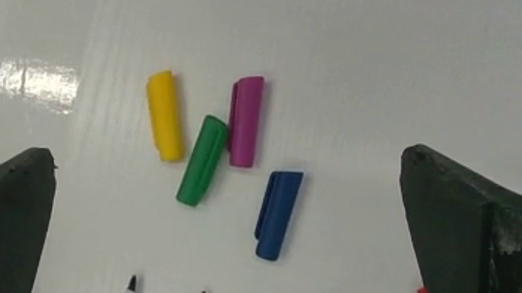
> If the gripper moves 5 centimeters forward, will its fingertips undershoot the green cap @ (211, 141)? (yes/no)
yes
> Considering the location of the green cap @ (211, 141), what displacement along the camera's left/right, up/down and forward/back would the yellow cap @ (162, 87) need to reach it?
2.3 centimeters to the right, 2.5 centimeters down, 0.6 centimeters back
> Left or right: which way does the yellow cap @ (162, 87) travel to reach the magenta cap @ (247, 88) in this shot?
right
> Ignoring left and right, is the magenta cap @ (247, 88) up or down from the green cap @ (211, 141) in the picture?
up
